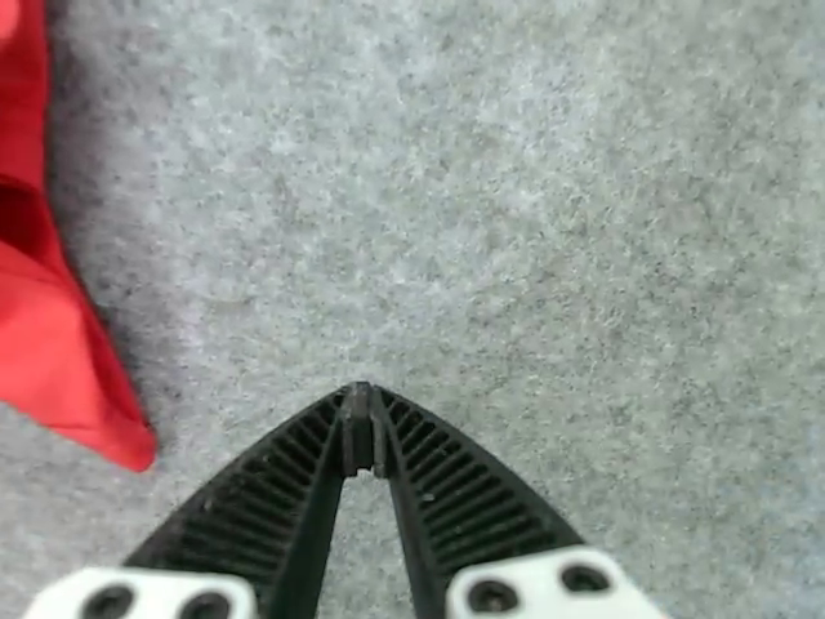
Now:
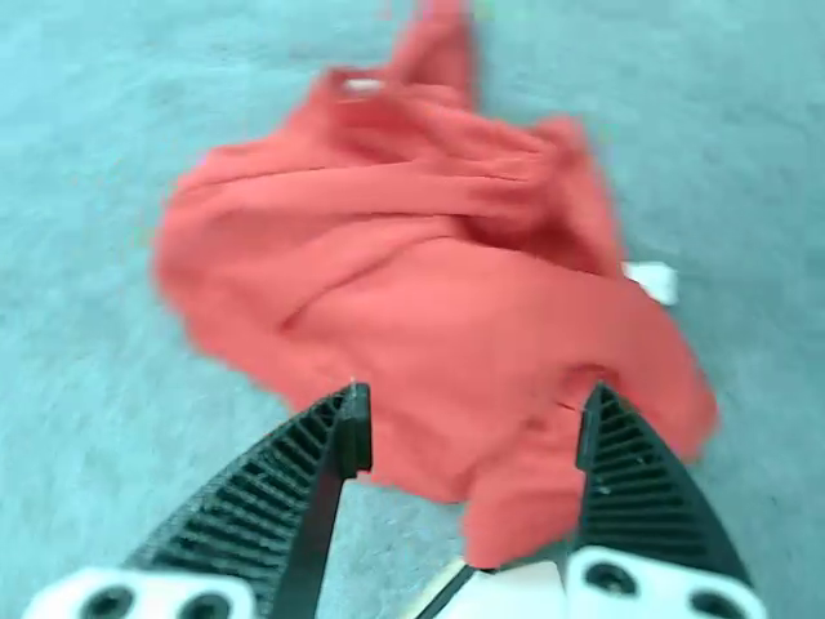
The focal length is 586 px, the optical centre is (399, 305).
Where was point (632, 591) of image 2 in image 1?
on the gripper
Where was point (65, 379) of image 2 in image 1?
out of view
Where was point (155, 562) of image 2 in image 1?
on the gripper
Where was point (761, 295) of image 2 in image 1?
out of view
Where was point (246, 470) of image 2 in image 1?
on the gripper
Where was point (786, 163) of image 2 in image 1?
out of view
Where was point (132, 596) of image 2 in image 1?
on the gripper
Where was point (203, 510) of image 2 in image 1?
on the gripper
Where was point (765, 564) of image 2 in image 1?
out of view
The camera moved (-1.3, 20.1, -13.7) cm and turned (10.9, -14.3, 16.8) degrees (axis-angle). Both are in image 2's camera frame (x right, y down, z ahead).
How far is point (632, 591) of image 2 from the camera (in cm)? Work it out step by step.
Same point in image 1: it moves with the camera, so can't triangulate
Depth ≈ 7.4 cm
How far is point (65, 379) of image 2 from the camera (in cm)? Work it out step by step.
Same point in image 1: out of view, so can't triangulate
Depth ≈ 29.9 cm
